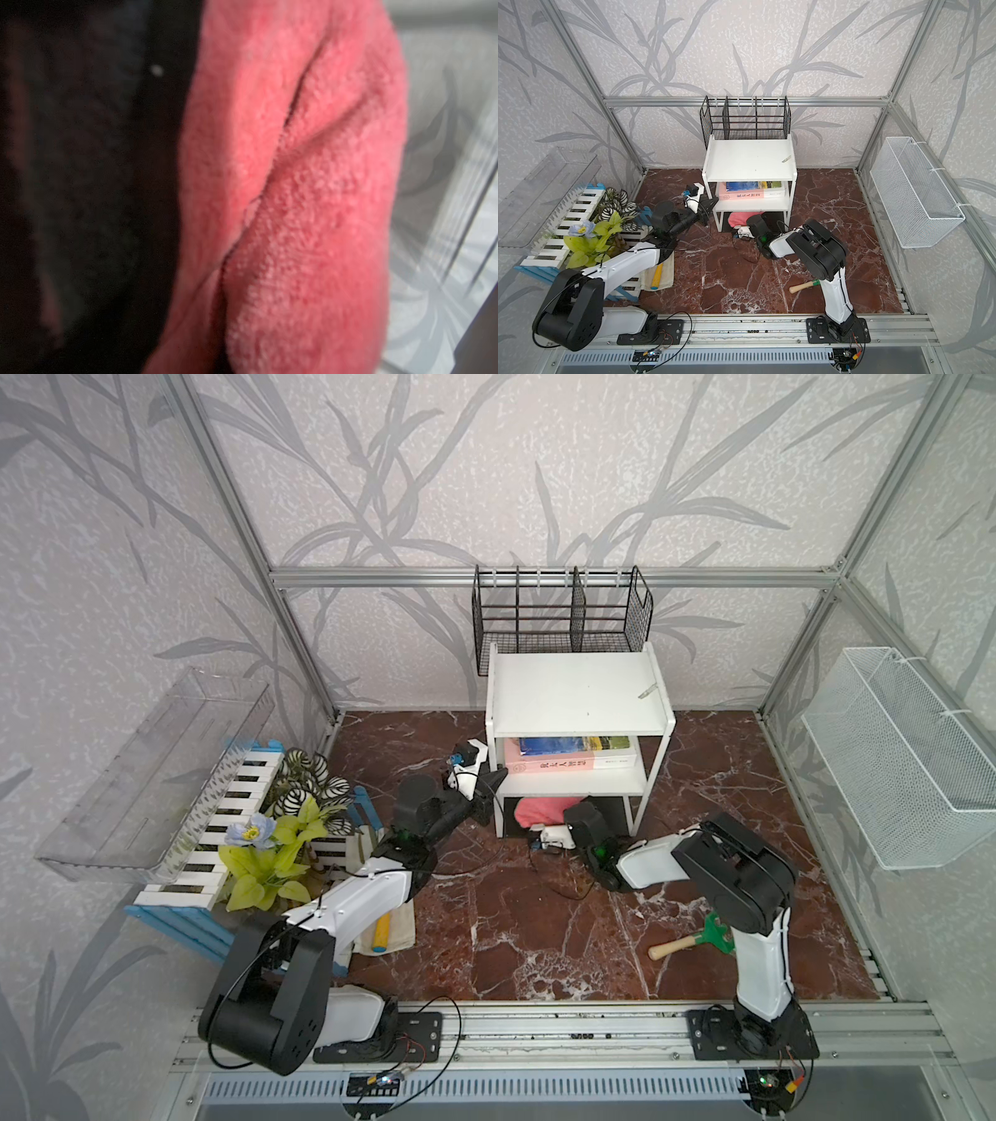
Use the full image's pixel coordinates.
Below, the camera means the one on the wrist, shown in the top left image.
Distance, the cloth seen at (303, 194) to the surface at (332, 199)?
0.011m

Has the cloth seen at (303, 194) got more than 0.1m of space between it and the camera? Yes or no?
no

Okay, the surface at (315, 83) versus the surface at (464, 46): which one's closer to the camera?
the surface at (315, 83)

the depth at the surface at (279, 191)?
0.069m

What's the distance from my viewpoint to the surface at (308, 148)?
0.071m

